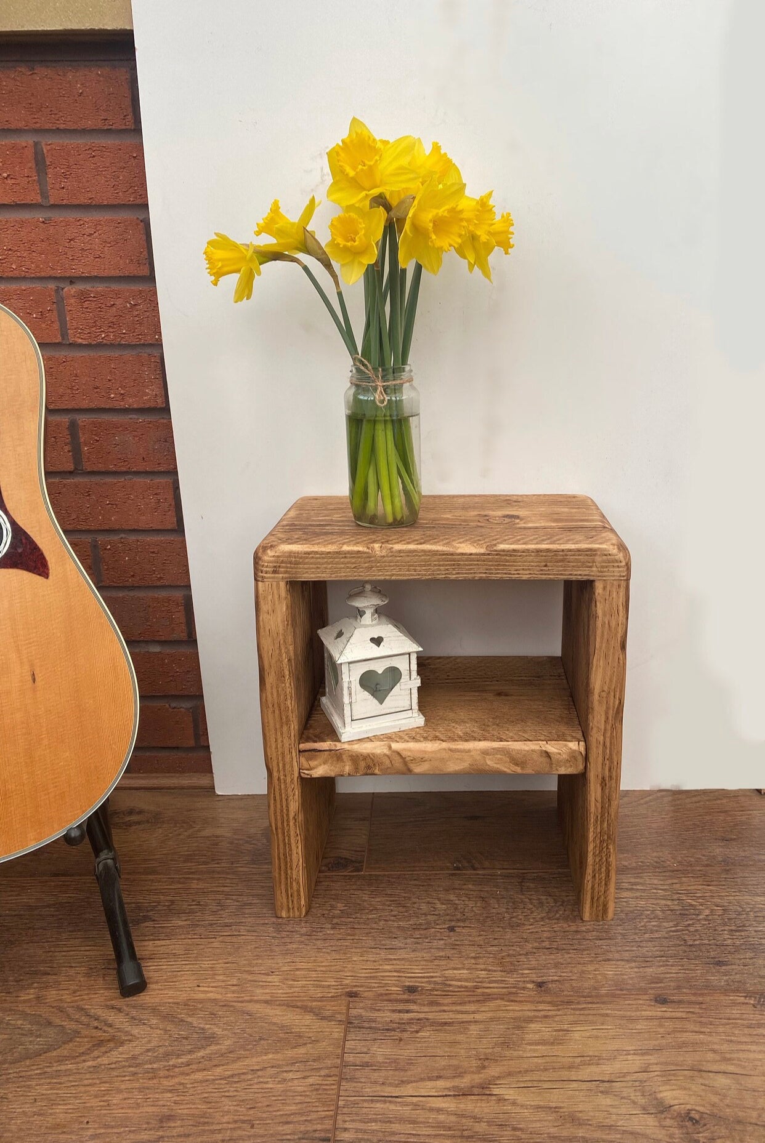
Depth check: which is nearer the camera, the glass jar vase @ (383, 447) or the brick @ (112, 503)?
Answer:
glass jar vase
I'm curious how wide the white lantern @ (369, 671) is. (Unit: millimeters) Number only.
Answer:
94
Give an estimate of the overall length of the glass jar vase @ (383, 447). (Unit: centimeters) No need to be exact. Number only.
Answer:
16
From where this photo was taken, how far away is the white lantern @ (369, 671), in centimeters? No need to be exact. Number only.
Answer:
116
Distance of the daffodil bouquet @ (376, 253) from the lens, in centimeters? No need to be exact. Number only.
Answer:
105
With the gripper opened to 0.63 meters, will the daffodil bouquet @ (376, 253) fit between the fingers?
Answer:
yes
